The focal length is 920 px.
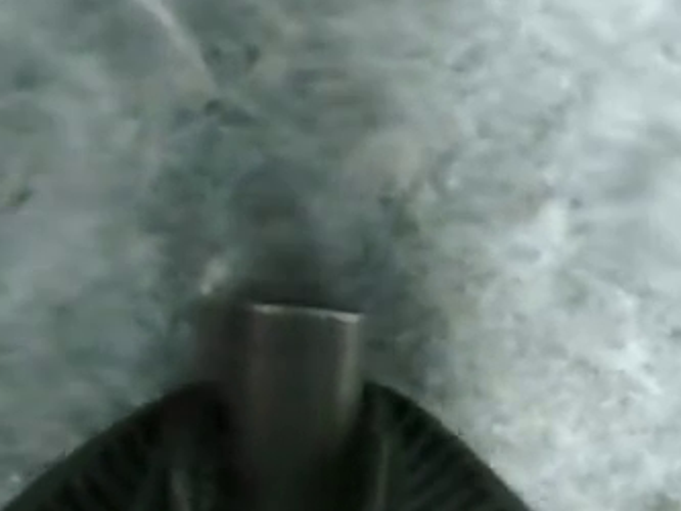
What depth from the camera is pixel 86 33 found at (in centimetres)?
10.9

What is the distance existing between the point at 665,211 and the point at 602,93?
19mm

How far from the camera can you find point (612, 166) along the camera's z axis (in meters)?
0.127

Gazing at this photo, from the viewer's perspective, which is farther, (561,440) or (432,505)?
(561,440)

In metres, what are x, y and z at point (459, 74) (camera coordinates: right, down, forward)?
(0.015, -0.024, 0.121)

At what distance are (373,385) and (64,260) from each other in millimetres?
42

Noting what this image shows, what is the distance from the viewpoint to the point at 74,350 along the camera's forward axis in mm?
111

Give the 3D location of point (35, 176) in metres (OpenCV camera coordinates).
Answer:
(-0.037, -0.009, 0.109)

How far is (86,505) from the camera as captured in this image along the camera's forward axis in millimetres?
97

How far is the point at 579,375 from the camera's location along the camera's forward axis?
0.127 meters

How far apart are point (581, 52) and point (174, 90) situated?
0.178 feet

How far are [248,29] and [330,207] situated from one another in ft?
0.080

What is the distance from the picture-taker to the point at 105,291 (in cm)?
11.2

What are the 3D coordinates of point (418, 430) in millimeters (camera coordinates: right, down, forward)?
(9, 21, 114)

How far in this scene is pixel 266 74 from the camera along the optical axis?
11.5cm

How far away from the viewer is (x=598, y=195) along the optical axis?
4.97 inches

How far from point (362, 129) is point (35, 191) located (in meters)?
0.041

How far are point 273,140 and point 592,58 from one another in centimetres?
4.5

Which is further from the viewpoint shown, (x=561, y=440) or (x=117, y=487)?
(x=561, y=440)

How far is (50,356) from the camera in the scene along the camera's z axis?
0.110 metres
